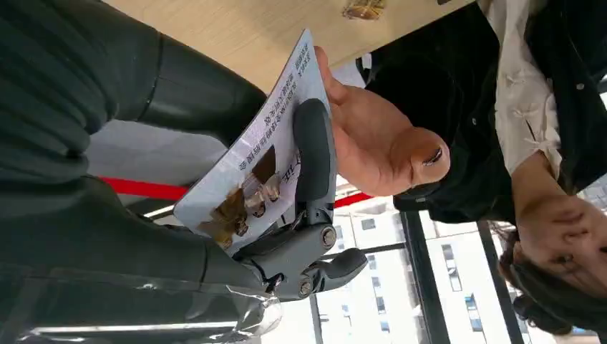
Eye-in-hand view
* **point (341,59) range from camera:** 22.8 inches
